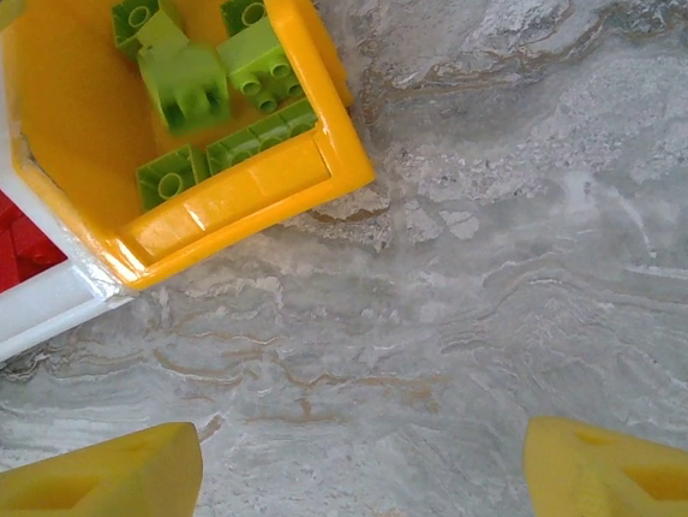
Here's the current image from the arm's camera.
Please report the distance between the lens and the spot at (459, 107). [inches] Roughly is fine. Around 8 in.
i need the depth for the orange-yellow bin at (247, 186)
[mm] About 188 mm from the camera.
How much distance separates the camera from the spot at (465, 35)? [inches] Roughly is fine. About 8 in from the camera.
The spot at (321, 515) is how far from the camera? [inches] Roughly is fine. The depth is 7 in.
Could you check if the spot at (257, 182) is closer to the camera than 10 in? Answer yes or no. yes
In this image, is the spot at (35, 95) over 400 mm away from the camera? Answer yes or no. no
